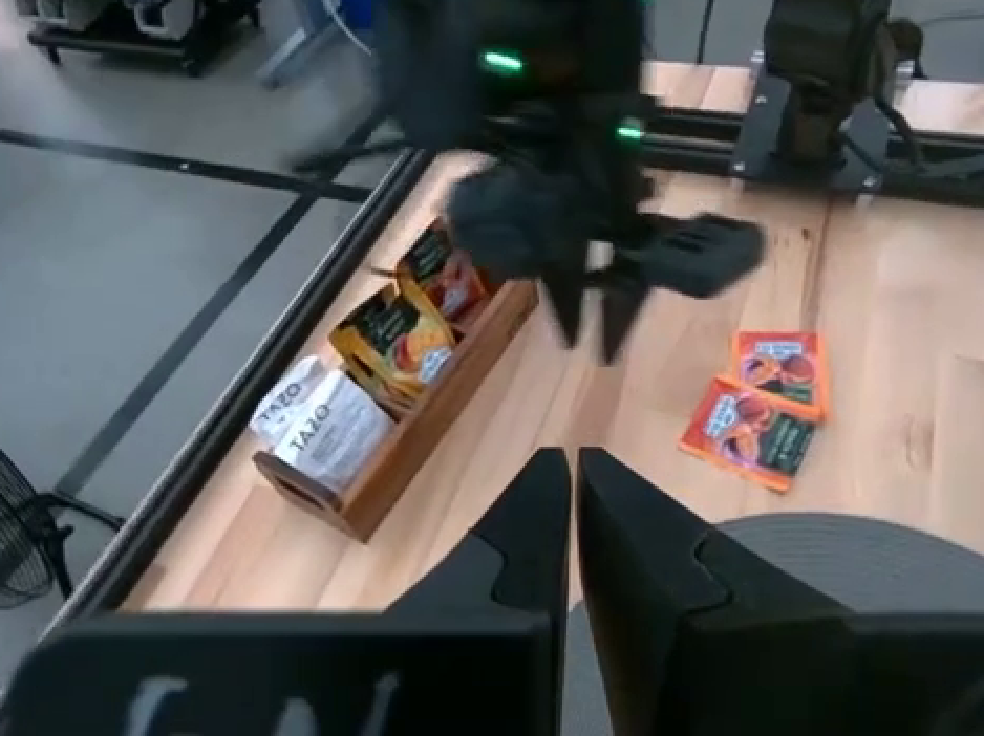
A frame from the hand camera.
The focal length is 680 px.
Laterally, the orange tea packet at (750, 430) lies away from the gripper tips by 152 mm right.
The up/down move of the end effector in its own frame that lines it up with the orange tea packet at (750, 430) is 145 mm down.
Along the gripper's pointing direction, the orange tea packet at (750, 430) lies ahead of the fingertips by 325 mm.
